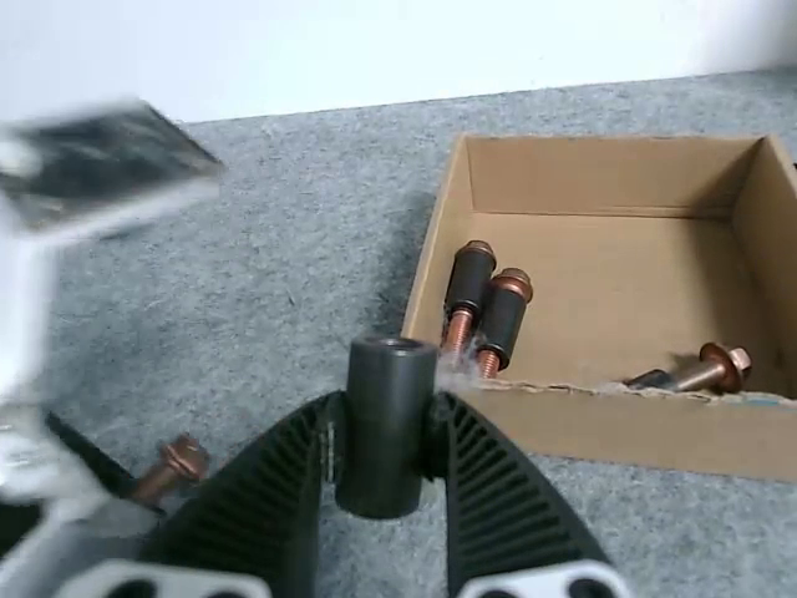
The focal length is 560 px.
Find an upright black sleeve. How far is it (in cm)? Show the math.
Position in the image: (385, 437)
Edges: (373, 519), (394, 338)
Span in pixels = √((394 − 373)² + (519 − 338)²) = 182 px
Real span ≈ 3.8 cm
Depth = focal length × real span ÷ span in pixels = 560 × 3.8 ÷ 182 = 11.7 cm
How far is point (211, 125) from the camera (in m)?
0.440
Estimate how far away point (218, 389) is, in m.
0.250
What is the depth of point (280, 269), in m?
0.306
